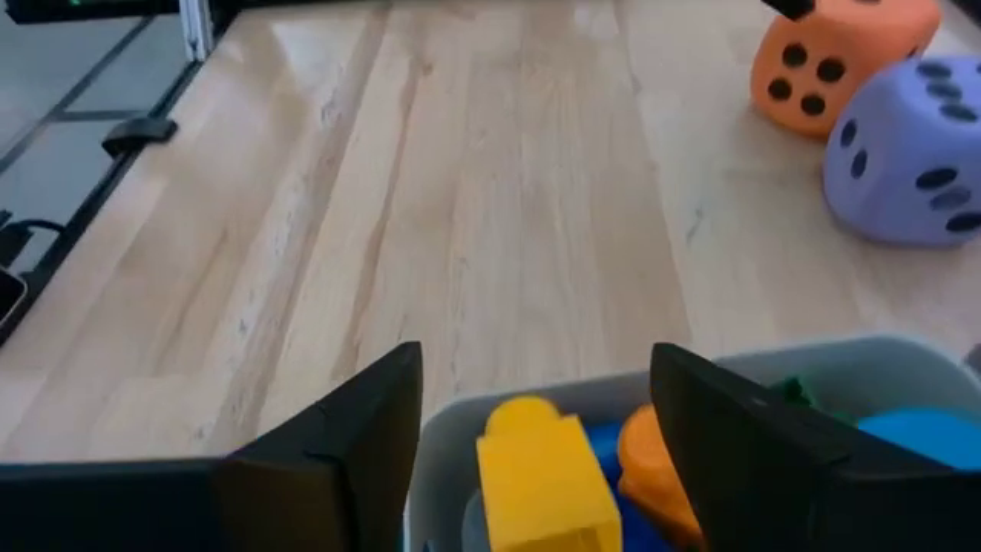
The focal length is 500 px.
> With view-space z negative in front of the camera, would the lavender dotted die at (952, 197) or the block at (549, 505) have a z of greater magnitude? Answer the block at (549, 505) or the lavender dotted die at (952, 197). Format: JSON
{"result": "the lavender dotted die"}
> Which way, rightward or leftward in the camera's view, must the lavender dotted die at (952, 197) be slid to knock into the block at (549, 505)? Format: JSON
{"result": "leftward"}
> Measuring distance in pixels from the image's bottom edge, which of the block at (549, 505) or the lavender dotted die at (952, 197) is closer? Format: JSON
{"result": "the block"}
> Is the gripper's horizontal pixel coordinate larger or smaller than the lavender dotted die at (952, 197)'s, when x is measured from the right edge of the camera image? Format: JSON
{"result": "larger"}
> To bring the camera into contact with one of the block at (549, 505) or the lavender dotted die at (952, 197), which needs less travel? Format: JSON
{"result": "the block"}
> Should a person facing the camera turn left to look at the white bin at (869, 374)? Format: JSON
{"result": "yes"}
